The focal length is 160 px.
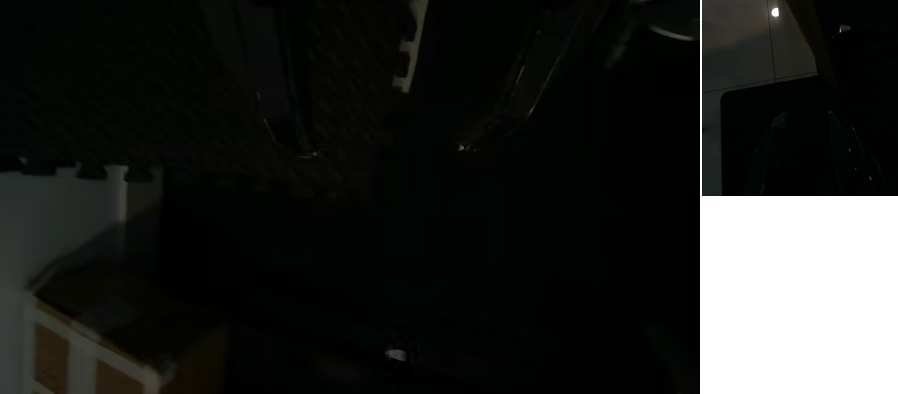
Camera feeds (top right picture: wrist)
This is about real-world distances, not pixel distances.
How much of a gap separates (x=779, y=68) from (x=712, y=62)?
0.339 meters

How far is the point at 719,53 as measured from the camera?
806mm

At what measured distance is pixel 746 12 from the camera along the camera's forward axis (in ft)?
2.768

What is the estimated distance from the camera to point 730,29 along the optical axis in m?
0.831

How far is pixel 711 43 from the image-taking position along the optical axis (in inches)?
32.48

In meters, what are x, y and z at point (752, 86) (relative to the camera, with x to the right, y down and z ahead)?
(-0.212, -0.050, 0.738)

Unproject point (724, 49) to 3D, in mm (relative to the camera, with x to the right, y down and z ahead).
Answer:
(-372, -236, 807)

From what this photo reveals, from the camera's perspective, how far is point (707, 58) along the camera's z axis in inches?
31.81

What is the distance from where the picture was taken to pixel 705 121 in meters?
0.728

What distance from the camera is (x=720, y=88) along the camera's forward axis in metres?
0.763

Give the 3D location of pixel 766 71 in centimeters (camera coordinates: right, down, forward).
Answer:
(-15.0, -11.8, 74.6)

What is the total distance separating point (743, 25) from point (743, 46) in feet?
0.397

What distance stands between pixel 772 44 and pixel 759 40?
6.9cm

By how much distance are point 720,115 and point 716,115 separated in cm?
1.6

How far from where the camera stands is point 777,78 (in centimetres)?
72.7

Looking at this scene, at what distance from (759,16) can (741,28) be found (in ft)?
0.355

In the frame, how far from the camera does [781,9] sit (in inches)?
32.47

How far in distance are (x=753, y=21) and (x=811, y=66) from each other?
1.296 feet
